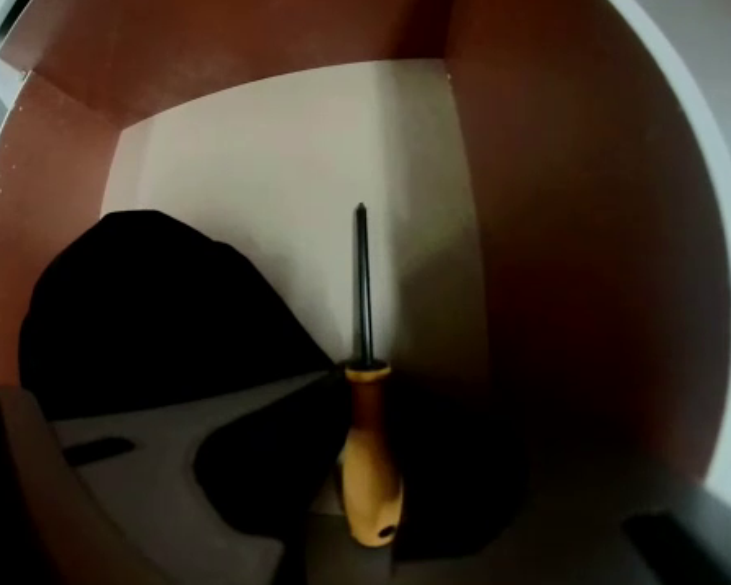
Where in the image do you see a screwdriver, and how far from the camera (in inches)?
(370,446), 4.5 in
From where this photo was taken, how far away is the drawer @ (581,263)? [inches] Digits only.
1.9
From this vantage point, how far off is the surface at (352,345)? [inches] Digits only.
4.7
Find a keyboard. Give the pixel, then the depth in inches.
not found
